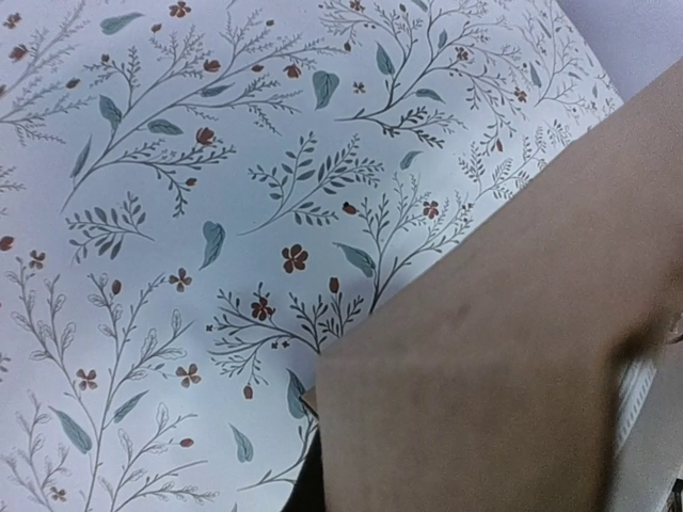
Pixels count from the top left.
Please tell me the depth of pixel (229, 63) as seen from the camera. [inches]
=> I'd estimate 8.5 inches.
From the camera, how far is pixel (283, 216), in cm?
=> 21.7 centimeters, roughly.
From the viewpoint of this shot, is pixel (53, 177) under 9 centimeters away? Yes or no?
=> No
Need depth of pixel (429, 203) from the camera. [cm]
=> Close to 25.3 centimeters.
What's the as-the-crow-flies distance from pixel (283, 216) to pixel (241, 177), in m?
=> Looks like 0.035 meters.
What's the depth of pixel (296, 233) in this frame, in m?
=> Roughly 0.218 meters.
